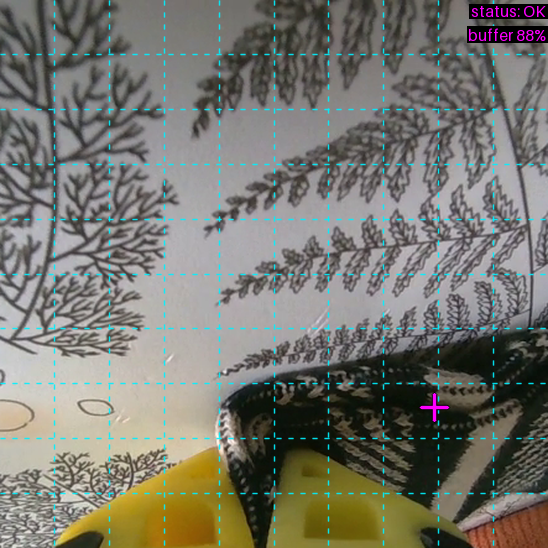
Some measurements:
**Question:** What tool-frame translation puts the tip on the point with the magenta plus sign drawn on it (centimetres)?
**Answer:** right by 3.2, up by 1.5, forward by 0.2

